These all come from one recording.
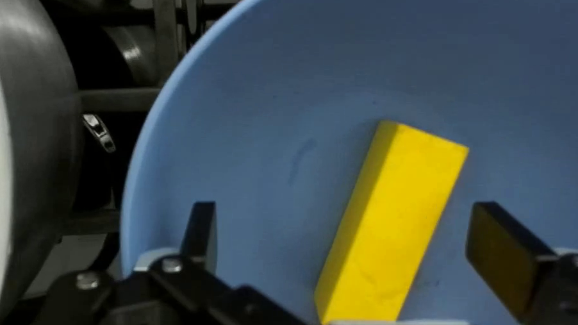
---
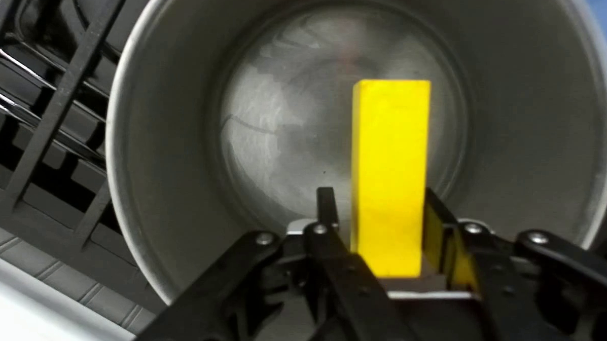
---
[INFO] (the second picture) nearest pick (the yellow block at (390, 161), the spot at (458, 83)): yellow block at (390, 161)
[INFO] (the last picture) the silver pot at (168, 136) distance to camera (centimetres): 17.3
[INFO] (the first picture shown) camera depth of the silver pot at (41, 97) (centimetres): 11.9
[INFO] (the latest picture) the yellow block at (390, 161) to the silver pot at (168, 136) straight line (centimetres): 10.1
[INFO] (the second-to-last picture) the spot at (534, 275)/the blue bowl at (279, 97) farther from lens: blue bowl at (279, 97)
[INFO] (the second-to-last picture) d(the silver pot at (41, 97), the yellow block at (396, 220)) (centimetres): 12.5
